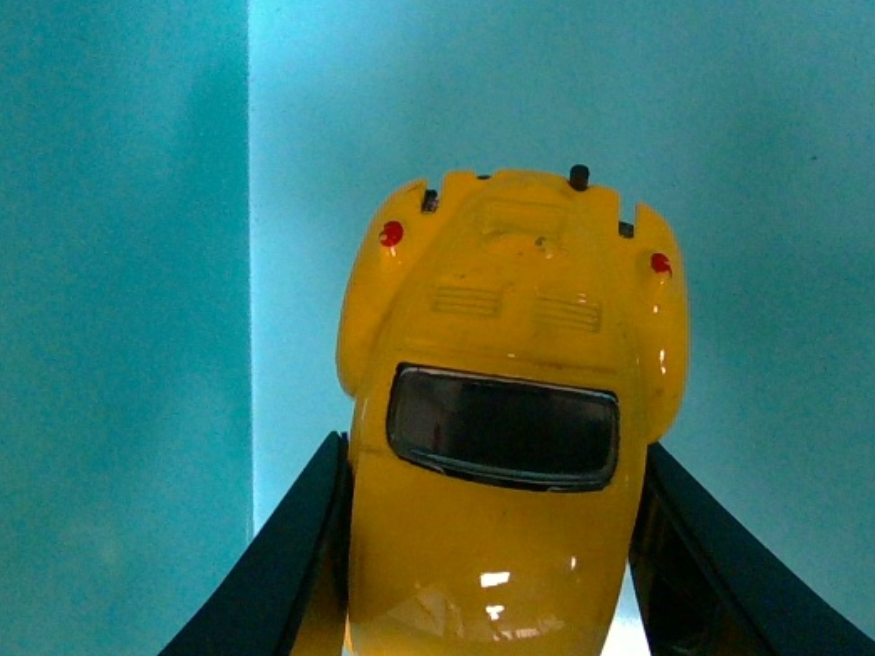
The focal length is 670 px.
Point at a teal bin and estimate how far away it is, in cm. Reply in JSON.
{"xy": [158, 94], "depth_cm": 15.5}
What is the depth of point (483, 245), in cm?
8.0
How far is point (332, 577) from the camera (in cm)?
7.5
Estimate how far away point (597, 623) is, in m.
0.077
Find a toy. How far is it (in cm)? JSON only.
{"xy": [512, 349], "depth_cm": 7.6}
